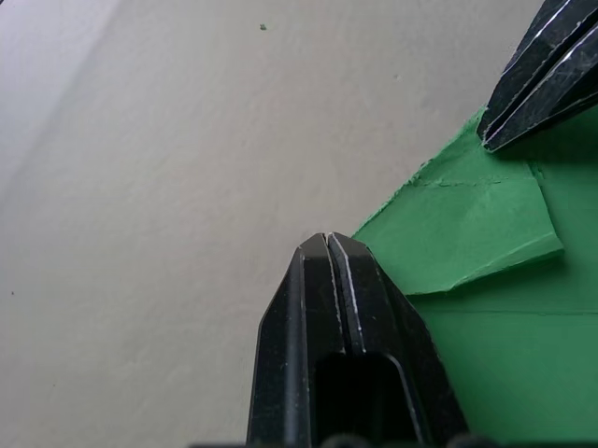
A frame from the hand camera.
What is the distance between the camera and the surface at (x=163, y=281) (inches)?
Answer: Roughly 4 in from the viewpoint.
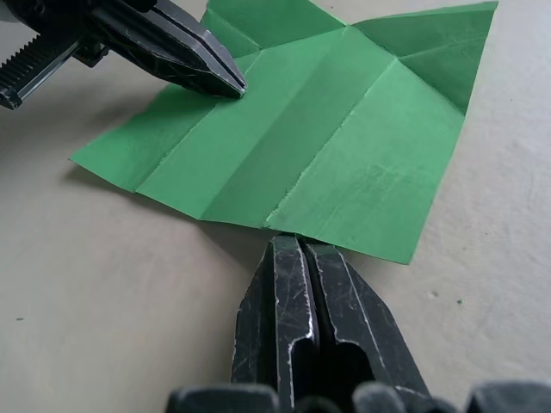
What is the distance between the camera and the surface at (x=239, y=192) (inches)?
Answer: Roughly 5 in from the viewpoint.
